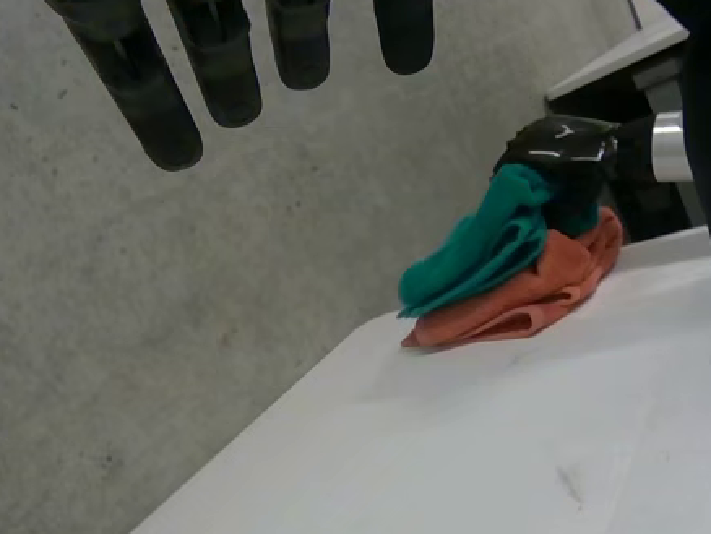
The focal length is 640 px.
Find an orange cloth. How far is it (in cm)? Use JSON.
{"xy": [541, 294], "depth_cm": 63.0}
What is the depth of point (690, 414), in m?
0.406
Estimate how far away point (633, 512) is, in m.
0.352
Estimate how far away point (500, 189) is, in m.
0.611
